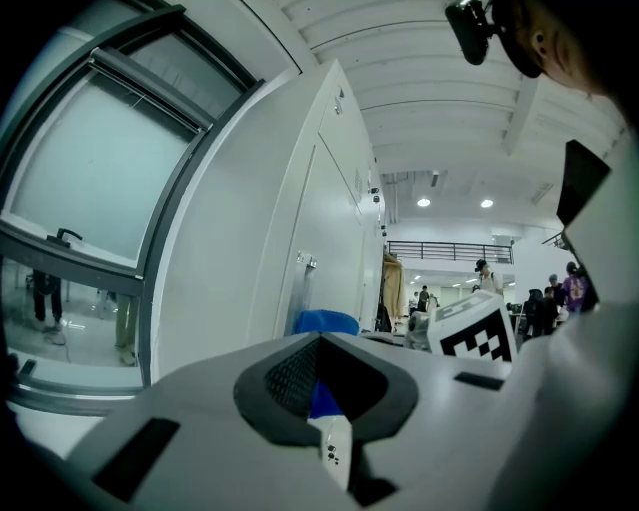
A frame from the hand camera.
Point (455, 240) is further than point (291, 292) by how much? In cm, please. Just the number.
423.9
How far into the scene is point (449, 320), counting from the camera? In cm, please. Just the number.
8.2
How distant is point (299, 218) from point (343, 343)? In cm, please. Just the number.
12.6
So how far away from us is point (247, 252) in this picture? In cm, please. Just the number.
12.6
Pick the nearer of point (420, 138) and point (299, 218).
point (299, 218)
Depth to point (343, 343), please. In cm, please. Just the number.
8.8
From point (247, 252), how far is point (420, 138)? In cm, please. Just the number.
209.4
